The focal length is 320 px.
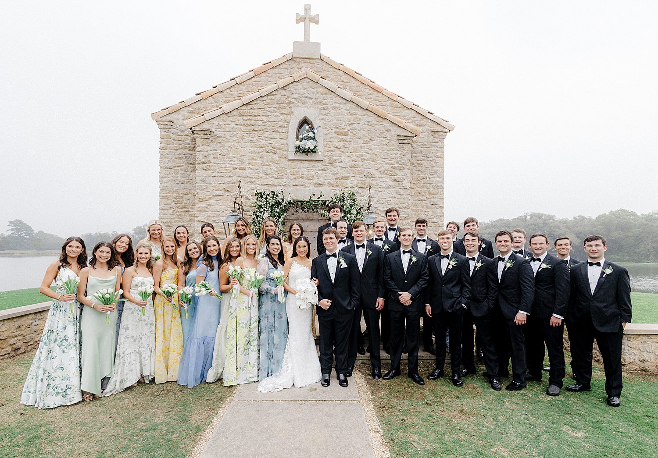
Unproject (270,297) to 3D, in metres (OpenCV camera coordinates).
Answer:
(-0.81, 0.95, 4.43)

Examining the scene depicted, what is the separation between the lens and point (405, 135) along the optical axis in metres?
8.60

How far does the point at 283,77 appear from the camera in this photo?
1020cm

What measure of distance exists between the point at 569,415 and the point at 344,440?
269cm

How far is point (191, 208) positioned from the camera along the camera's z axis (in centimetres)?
937

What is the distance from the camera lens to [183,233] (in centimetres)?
490

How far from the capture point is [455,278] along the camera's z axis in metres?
4.29

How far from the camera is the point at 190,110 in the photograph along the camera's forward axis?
9.55 m

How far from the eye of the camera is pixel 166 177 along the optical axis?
365 inches

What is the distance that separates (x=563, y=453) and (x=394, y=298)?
2.23 meters

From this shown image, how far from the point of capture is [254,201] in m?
8.26

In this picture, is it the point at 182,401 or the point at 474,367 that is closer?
the point at 182,401

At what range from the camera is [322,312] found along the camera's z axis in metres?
4.35

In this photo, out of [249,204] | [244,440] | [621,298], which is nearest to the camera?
[244,440]

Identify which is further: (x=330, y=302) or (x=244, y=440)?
(x=330, y=302)

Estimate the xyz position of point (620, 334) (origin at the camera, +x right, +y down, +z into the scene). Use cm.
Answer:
(357, 129, 391)

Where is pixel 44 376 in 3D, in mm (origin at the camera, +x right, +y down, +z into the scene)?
(-3398, 1758, 3811)

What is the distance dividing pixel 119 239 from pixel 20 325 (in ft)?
10.4

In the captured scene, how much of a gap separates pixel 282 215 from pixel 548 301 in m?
5.65

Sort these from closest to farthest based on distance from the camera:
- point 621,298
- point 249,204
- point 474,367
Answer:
1. point 621,298
2. point 474,367
3. point 249,204

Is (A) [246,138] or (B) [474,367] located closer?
(B) [474,367]

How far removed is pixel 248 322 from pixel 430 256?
109 inches

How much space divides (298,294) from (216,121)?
6027 millimetres
